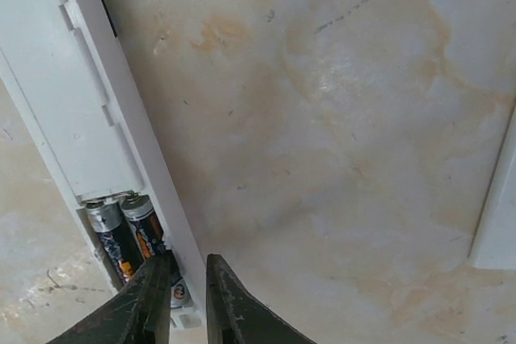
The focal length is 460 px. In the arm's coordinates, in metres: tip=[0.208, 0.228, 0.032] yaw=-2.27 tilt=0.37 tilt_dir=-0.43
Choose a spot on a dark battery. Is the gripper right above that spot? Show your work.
Dark battery: pixel (106, 217)
Where the gripper would land: (189, 244)
Error right in the picture ≈ -0.024 m
Error up in the picture ≈ 0.016 m
Picture right, in the arm's axes = (cos(yaw), sin(yaw)) = (cos(-2.27), sin(-2.27)) = (-0.644, -0.765)
Picture up, in the arm's axes = (-sin(yaw), cos(yaw)) = (0.765, -0.644)
Move = error right × picture right + error up × picture up = -0.024 × (-0.644, -0.765) + 0.016 × (0.765, -0.644) = (0.028, 0.008) m
New position = tip + move = (0.208, 0.228) + (0.028, 0.008) = (0.236, 0.236) m
Distance to move = √(0.028² + 0.008²) = 0.029 m
Lined up (within 0.02 m)? 0.029 ≥ 0.02, so no
